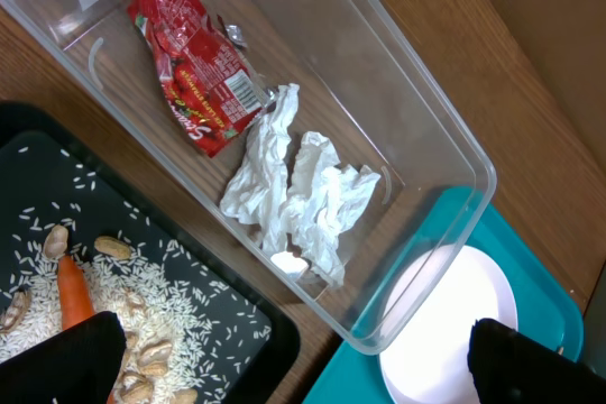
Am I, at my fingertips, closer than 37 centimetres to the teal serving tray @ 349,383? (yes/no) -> Yes
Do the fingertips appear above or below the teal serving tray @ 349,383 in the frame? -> Above
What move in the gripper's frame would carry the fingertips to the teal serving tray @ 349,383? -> 5.0 centimetres to the right / 23.7 centimetres down / 16.7 centimetres forward
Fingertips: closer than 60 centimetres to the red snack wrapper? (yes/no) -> Yes
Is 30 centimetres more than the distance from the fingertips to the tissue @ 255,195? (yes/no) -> Yes
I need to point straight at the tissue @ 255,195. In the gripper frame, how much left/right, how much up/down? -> 3.4 centimetres to the left / 5.3 centimetres down
